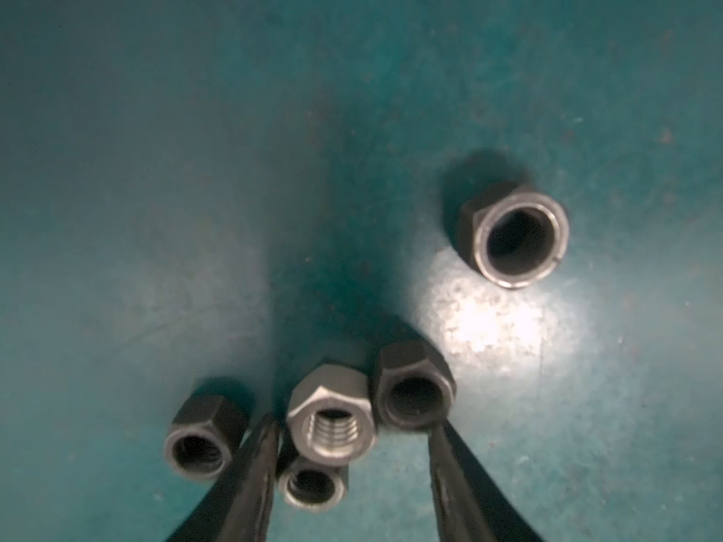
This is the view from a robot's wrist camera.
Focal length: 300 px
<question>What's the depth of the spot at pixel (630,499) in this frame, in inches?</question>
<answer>4.4</answer>
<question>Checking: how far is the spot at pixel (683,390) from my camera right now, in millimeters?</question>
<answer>97</answer>
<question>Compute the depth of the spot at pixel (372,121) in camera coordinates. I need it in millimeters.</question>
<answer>70</answer>
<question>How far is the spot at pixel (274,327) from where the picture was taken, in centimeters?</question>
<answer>8.8</answer>
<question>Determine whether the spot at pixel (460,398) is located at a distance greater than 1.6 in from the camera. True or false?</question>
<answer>True</answer>
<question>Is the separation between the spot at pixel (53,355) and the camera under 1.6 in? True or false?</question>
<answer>False</answer>
